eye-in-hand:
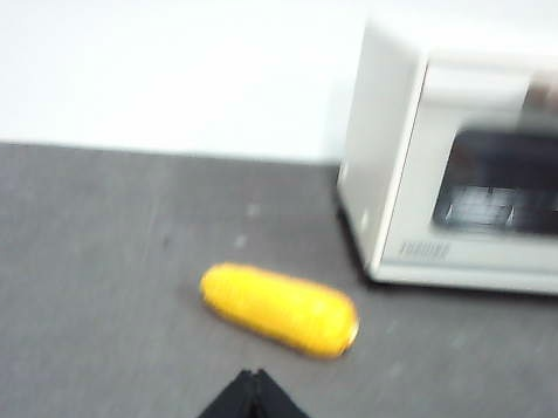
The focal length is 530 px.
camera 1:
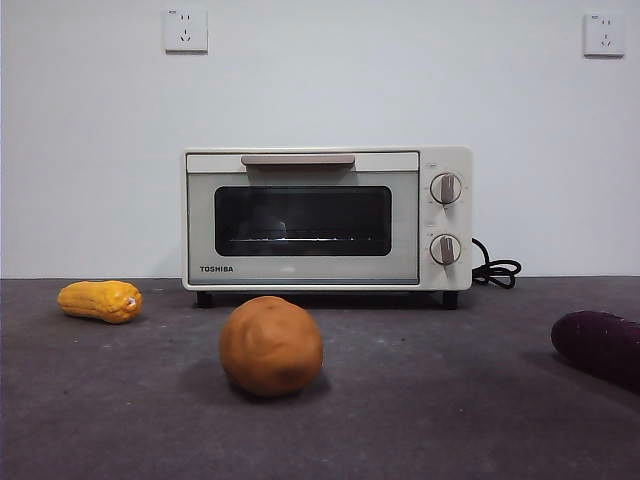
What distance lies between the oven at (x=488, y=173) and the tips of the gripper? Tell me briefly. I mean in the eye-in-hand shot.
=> Something like 14.0 inches.
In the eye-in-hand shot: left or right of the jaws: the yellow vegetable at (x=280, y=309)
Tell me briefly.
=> The yellow vegetable at (x=280, y=309)? right.
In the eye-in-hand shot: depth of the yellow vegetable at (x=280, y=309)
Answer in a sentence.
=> I'd estimate 15.4 inches.
